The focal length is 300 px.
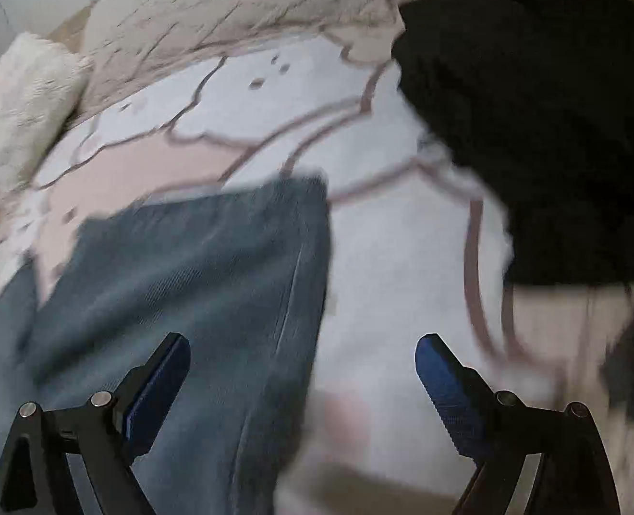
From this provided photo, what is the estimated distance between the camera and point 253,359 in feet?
0.555

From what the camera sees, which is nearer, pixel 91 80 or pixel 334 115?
pixel 334 115

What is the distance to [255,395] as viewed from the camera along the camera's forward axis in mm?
158

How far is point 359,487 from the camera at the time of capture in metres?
0.129

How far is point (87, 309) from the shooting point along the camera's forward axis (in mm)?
194

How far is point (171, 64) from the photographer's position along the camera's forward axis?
417mm

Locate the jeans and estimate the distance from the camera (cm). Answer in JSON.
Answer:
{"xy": [205, 285], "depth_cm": 19.7}

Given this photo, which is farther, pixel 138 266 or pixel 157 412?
pixel 138 266

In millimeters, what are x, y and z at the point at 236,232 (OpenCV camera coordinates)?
(-59, -19, 214)

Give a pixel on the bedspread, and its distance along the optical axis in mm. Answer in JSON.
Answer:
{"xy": [397, 237], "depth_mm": 200}

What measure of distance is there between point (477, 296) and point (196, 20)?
60.3 cm

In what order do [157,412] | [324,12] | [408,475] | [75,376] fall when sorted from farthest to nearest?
[324,12] → [75,376] → [408,475] → [157,412]

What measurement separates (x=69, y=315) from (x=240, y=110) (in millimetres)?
280

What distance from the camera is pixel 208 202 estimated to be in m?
0.236

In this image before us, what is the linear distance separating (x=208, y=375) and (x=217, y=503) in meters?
0.085

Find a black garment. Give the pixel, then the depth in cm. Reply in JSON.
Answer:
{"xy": [542, 116], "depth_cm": 15.4}

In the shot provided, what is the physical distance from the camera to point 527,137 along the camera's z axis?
17.1 cm

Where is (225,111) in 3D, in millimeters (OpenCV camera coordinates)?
(-107, -173, 311)

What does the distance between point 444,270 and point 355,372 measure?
0.282 ft

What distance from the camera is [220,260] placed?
0.205m
